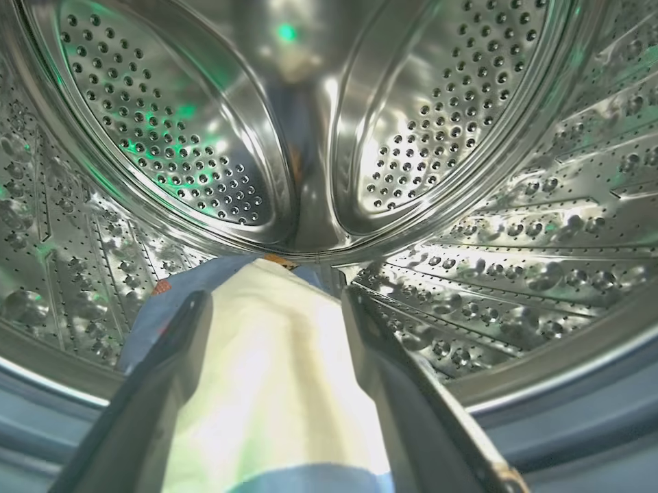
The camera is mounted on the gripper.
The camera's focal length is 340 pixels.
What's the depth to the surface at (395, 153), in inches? 14.4 in.
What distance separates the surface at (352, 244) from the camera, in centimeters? 42.0 cm.
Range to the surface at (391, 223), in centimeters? 40.6 cm.
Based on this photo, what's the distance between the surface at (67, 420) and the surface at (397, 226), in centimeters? 34.8 cm.
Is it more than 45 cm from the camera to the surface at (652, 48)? Nope.
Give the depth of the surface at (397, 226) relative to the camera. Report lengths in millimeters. 404 mm.
